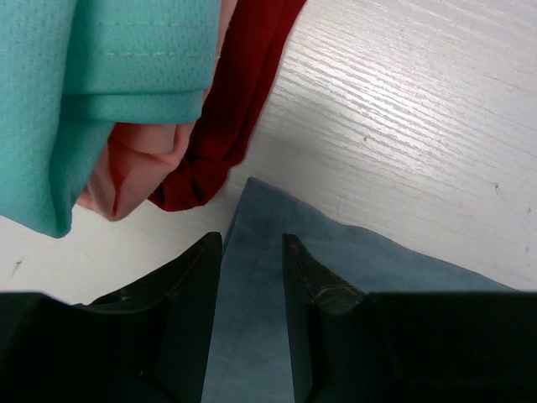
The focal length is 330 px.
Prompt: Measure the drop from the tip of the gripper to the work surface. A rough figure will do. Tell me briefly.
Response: The tips are 2 cm up.

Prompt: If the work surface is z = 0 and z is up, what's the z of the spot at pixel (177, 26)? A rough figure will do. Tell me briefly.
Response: Its height is 8 cm.

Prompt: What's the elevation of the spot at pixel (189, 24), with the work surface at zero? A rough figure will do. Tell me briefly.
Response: It's 8 cm up.

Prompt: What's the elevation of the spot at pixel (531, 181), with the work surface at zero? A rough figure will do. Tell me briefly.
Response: It's 0 cm up.

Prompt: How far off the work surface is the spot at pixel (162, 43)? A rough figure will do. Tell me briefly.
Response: It's 8 cm up.

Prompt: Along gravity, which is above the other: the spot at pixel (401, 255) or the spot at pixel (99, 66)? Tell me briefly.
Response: It's the spot at pixel (99, 66).

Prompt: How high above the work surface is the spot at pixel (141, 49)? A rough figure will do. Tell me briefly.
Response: It's 8 cm up.

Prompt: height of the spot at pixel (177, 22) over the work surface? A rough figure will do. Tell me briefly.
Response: It's 8 cm up.

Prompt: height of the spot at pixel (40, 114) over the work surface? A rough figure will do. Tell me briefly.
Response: Its height is 10 cm.

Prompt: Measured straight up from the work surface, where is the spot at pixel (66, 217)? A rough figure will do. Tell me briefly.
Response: It's 9 cm up.

